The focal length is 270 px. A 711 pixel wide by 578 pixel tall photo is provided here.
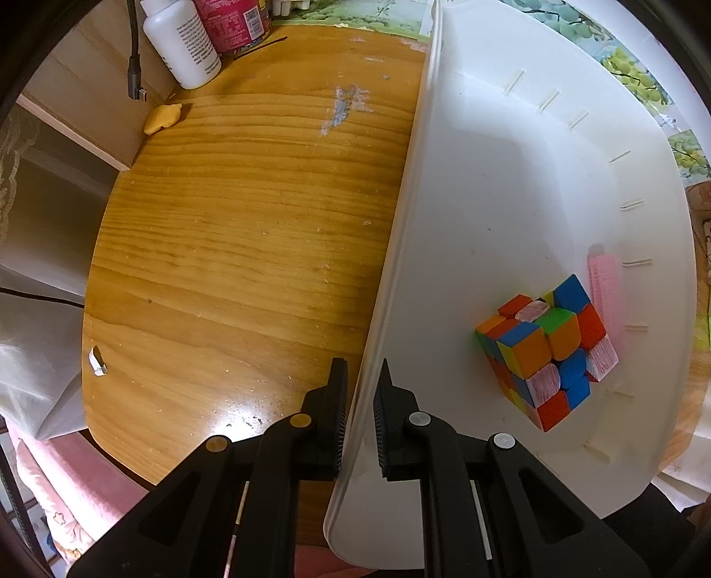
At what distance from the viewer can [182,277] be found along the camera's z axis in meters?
0.190

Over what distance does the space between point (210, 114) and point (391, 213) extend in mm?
208

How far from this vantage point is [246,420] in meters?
0.188

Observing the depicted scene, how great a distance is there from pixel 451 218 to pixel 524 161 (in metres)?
0.110

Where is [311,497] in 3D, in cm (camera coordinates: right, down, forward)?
(-3.9, 17.2, 18.7)

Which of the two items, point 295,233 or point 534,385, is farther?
point 295,233

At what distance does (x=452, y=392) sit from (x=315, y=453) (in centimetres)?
13.9

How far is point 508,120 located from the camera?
0.660 ft

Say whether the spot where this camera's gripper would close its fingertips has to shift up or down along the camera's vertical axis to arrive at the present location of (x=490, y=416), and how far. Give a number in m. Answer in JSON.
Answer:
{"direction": "down", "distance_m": 0.055}

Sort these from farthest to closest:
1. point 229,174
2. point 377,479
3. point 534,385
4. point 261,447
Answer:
point 229,174, point 377,479, point 534,385, point 261,447

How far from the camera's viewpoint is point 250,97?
0.654ft

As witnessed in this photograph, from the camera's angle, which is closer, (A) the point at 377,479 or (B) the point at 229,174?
(A) the point at 377,479

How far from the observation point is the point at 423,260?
191 mm

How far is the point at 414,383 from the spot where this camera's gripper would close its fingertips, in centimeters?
7.0

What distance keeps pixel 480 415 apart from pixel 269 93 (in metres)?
0.336

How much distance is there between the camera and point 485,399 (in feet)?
0.576

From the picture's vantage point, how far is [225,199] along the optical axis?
0.194m

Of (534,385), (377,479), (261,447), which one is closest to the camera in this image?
(261,447)

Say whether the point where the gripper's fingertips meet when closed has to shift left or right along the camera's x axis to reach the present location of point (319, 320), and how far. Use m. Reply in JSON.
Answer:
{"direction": "left", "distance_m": 0.027}

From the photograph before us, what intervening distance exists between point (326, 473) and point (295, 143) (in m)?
0.227

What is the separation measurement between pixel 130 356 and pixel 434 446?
0.263m

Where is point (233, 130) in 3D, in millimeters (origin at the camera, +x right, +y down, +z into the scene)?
(-113, -152, 197)

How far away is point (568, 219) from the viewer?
0.196m

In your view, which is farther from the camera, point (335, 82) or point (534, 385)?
point (335, 82)

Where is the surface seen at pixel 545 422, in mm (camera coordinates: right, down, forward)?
(99, 65, 107)

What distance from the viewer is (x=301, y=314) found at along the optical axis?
19.3 cm

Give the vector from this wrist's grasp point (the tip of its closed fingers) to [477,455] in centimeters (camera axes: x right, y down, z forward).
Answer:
(3.3, 0.8, -7.0)
